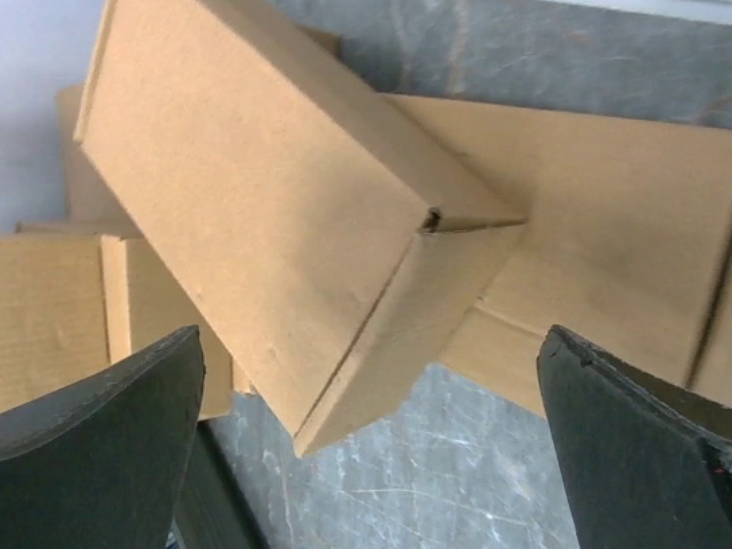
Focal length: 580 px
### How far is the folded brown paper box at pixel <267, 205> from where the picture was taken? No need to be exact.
182 mm

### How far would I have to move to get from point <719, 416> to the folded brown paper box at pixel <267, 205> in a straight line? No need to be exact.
134 mm

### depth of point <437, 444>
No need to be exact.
282 mm

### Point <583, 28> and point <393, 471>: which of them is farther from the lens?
point <393, 471>

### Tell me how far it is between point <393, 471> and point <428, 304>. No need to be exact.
169 mm

